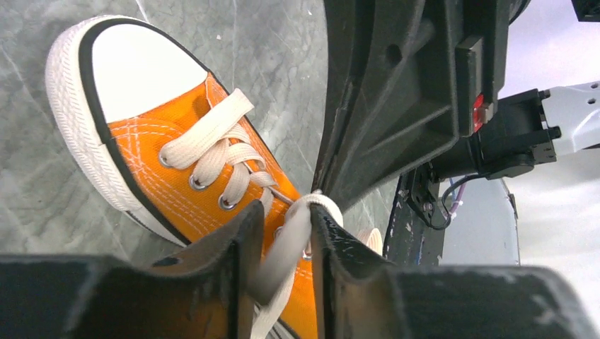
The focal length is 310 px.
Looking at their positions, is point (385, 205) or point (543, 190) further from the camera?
point (543, 190)

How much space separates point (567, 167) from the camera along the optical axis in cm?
88.1

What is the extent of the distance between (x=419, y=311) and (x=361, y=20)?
0.123 metres

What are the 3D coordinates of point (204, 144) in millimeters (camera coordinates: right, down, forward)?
(-41, -12, 132)

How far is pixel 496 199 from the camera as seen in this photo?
0.706 m

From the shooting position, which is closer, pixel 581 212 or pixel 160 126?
pixel 160 126

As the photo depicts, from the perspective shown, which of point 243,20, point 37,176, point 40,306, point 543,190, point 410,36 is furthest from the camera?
point 543,190

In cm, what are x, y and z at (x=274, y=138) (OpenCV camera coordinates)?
(-2.0, -2.6, 24.3)

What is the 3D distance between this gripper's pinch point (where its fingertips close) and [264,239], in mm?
21

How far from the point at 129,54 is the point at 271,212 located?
9.7 cm

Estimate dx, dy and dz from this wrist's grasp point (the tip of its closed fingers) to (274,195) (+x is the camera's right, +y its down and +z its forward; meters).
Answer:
(-0.007, -0.005, 0.011)

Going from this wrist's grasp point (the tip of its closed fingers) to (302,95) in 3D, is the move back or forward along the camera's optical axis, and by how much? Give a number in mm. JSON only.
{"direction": "forward", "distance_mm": 130}

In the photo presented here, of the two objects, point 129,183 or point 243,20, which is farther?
point 243,20

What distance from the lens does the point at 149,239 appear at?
16.2 cm

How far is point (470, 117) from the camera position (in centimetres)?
14.4

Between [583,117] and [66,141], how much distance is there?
16.54 inches

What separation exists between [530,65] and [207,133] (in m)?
0.666

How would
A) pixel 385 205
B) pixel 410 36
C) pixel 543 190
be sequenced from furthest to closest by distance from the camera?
1. pixel 543 190
2. pixel 385 205
3. pixel 410 36

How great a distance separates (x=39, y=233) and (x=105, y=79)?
7.3 centimetres

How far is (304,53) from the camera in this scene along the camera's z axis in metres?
0.296

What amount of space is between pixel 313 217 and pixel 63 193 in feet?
0.381

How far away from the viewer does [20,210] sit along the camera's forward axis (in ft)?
0.420

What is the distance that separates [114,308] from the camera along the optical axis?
3.9 cm

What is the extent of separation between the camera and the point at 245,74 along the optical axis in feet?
0.771

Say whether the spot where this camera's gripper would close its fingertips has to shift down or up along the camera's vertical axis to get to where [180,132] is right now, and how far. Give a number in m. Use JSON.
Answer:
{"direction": "up", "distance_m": 0.035}

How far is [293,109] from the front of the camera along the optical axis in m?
0.266

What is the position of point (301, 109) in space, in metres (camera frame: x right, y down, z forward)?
(0.002, -0.055, 0.274)
